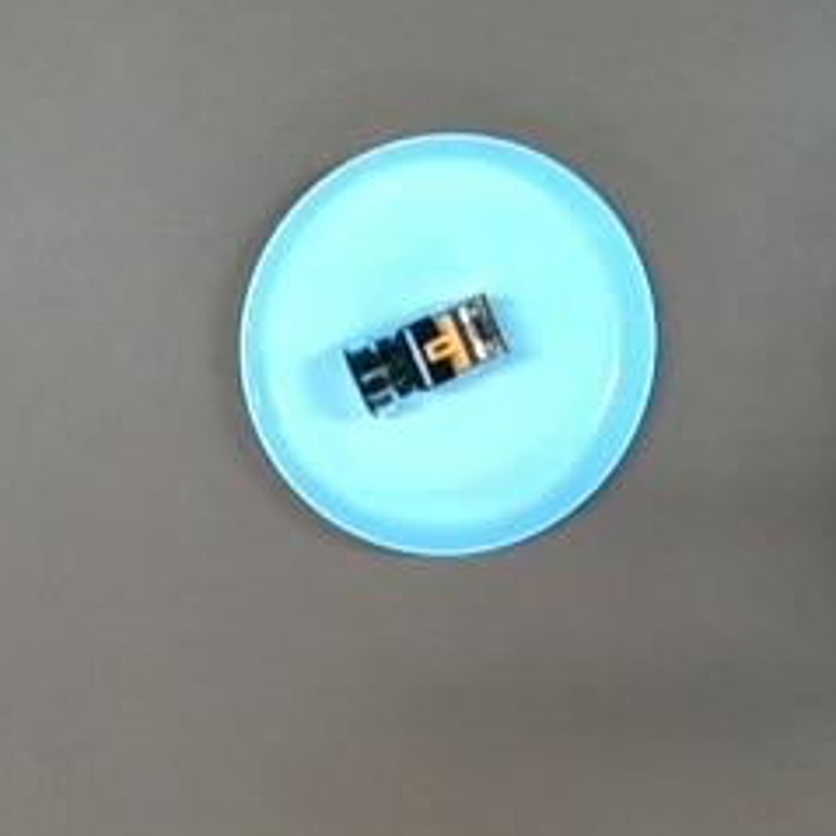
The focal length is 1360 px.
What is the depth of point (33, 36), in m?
0.60
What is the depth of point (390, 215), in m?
0.61
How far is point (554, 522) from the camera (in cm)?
62.4
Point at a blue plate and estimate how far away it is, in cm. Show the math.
Position in the image: (418, 225)
Edge pixels: (449, 134), (449, 554)
Apparent size = 554 - 134 = 420 px
Physical size ≈ 18.6 cm
Depth = focal length × physical size / apparent size = 1360 × 18.6 / 420 = 60.2 cm
